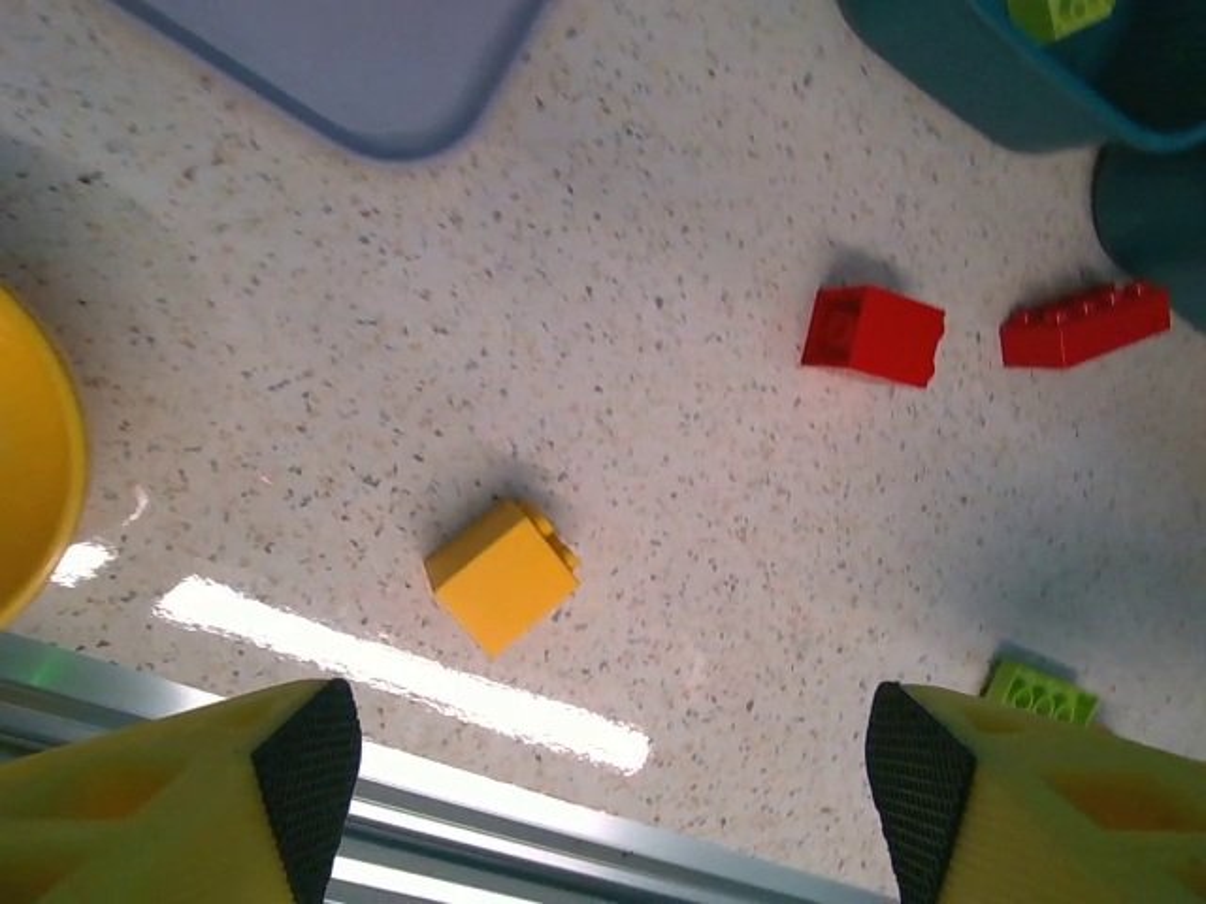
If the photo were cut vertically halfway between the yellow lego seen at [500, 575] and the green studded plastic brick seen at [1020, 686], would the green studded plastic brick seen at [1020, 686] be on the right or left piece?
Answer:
right
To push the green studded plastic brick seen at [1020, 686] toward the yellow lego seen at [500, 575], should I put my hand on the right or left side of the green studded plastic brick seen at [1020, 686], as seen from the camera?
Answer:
right
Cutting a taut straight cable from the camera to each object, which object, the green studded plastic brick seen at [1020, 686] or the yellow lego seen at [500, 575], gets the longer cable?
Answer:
the green studded plastic brick
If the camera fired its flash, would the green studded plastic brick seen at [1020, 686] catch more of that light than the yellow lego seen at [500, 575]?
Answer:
no
